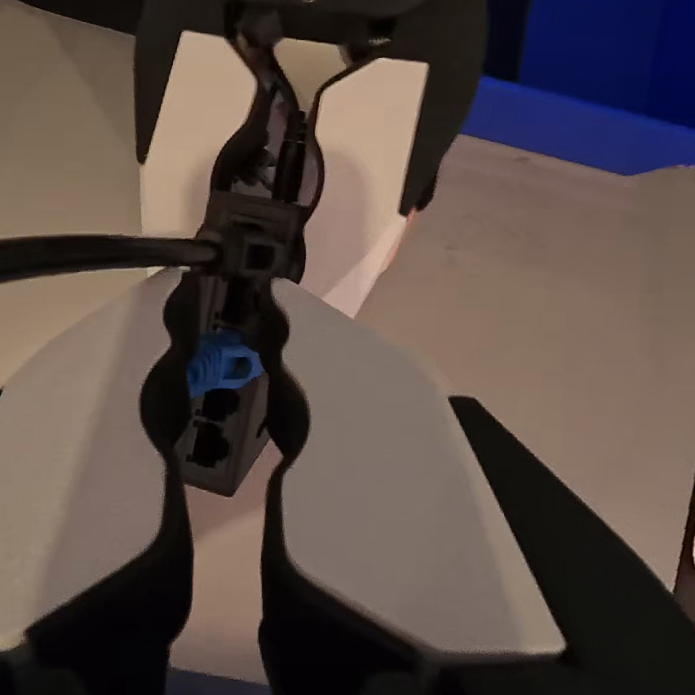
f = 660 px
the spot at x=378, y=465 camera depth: 85 millimeters
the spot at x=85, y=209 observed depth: 400 millimeters
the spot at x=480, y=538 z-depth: 78 millimeters
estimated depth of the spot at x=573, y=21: 498 millimeters
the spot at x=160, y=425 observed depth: 92 millimeters
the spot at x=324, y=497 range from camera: 79 millimeters
